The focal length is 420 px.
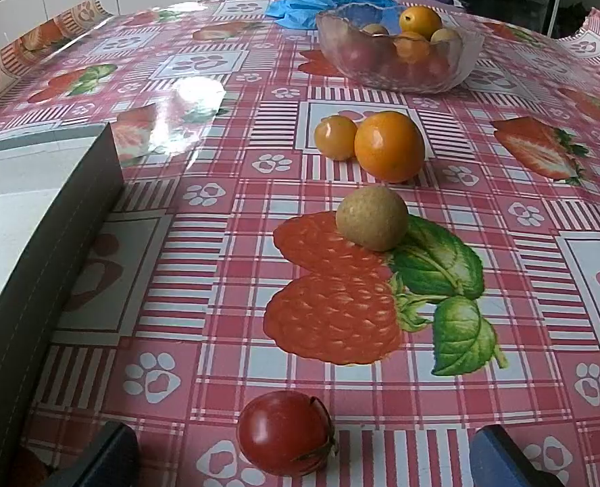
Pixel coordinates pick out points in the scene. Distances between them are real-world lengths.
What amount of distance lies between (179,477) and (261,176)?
14.1 cm

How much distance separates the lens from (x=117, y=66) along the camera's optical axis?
1.142ft

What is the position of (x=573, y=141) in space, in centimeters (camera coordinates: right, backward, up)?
(19.8, -25.3, 8.3)

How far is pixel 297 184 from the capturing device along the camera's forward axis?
0.20 m

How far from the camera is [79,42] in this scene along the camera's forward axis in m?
0.45

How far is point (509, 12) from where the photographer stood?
140.0 centimetres

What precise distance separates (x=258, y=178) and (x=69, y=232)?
0.299 feet

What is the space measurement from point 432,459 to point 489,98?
281mm

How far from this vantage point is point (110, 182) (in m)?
0.18

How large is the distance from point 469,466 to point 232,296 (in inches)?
3.81

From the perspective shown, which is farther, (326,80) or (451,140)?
(326,80)

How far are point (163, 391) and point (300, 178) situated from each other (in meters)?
0.12

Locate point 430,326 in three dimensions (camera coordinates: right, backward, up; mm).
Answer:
(45, -137, -28)

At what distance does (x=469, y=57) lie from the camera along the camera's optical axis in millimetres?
265

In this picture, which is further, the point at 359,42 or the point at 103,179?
the point at 359,42

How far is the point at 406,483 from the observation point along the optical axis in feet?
0.32

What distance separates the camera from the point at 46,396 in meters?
0.11

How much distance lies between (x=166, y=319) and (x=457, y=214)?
13.3 cm

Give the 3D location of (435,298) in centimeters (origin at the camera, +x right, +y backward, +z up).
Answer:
(4.9, -14.5, -1.9)

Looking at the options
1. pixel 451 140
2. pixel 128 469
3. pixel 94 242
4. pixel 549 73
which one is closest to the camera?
pixel 128 469

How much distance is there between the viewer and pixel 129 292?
0.483ft

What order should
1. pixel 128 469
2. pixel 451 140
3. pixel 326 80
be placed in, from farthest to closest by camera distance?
1. pixel 326 80
2. pixel 451 140
3. pixel 128 469

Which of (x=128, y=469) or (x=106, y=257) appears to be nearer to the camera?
(x=128, y=469)
